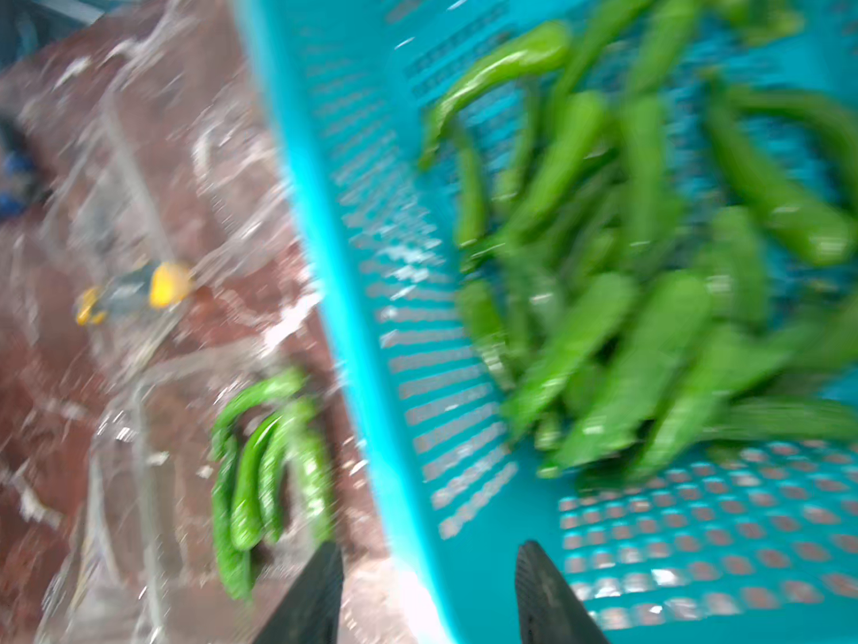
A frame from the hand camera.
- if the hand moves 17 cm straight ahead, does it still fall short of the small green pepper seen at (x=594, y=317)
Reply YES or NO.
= NO
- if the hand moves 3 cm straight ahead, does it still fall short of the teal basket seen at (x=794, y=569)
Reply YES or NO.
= NO
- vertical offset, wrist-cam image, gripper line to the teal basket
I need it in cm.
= down: 3
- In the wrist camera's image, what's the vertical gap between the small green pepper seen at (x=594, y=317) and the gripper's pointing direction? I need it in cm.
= up: 2
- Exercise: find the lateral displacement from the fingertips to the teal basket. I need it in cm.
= right: 12
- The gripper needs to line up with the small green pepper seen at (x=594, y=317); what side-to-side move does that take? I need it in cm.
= right: 7
